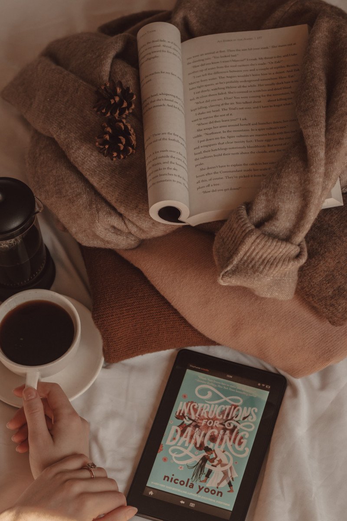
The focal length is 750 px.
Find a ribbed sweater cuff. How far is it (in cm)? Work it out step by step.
Location: (257, 258)
Edges: (217, 233), (295, 283)
Size in pixels = √((295 − 217)² + (283 − 233)²) = 93 px
True size ≈ 9.1 cm
Depth = focal length × true size ÷ size in pixels = 750 × 9.1 ÷ 93 = 73.4 cm
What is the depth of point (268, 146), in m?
0.776
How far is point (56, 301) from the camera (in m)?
0.809
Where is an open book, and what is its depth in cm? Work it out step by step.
Location: (215, 117)
Edges: (181, 223), (243, 33)
Size in pixels = √((243 − 181)² + (223 − 33)²) = 200 px
True size ≈ 21.1 cm
Depth = focal length × true size ÷ size in pixels = 750 × 21.1 ÷ 200 = 79.1 cm
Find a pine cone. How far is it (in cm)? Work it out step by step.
Location: (114, 100)
Edges: (99, 99), (133, 101)
Size in pixels = √((133 − 99)² + (101 − 99)²) = 34 px
True size ≈ 3.6 cm
Depth = focal length × true size ÷ size in pixels = 750 × 3.6 ÷ 34 = 79.4 cm
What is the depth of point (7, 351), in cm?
78.8
